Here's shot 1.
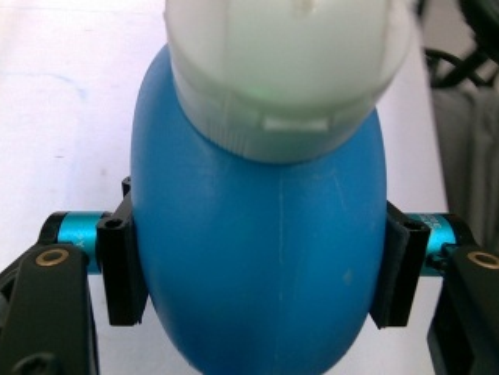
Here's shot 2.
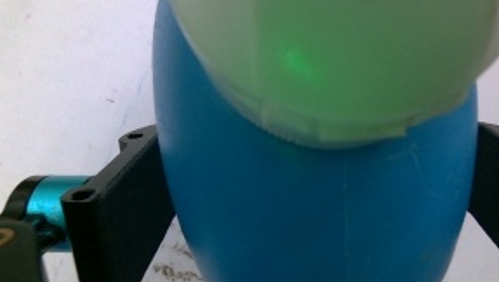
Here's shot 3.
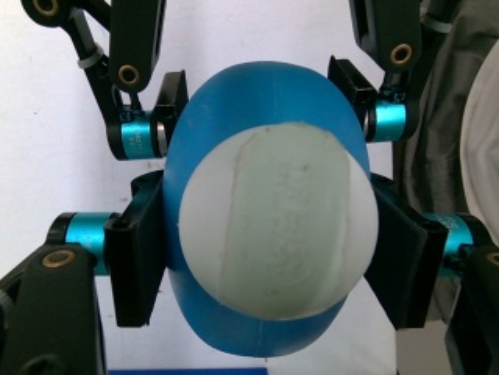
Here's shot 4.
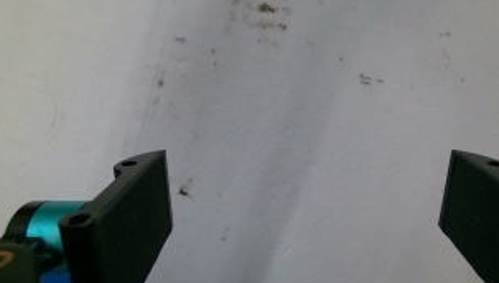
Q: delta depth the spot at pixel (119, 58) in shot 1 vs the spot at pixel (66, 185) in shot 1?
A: The spot at pixel (119, 58) in shot 1 sits 0.040 m further back.
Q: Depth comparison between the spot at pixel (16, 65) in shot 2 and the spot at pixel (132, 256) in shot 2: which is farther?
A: The spot at pixel (16, 65) in shot 2, it's more distant.
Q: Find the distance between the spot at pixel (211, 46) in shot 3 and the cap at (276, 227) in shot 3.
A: Around 0.334 m, point to point.
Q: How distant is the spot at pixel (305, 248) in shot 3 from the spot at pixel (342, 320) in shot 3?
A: It's about 0.349 m.
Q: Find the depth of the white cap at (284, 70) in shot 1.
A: Its depth is about 0.059 m.
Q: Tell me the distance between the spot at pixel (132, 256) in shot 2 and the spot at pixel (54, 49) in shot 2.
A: Estimated: 0.197 m.
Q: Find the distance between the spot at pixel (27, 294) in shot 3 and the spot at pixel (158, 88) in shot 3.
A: I'd say 0.324 m.
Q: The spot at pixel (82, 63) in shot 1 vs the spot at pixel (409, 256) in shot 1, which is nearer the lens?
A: Should be the spot at pixel (409, 256) in shot 1.
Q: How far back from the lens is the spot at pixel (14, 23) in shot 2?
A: Around 0.241 m.
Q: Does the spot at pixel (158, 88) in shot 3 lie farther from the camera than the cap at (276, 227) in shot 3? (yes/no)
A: yes
